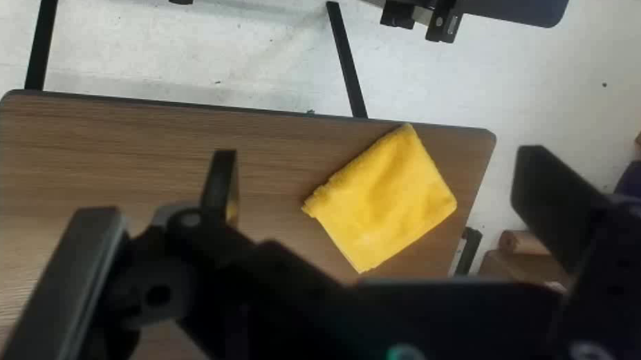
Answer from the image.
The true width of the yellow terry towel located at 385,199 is 0.17 m.
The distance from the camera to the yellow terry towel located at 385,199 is 0.69 m.
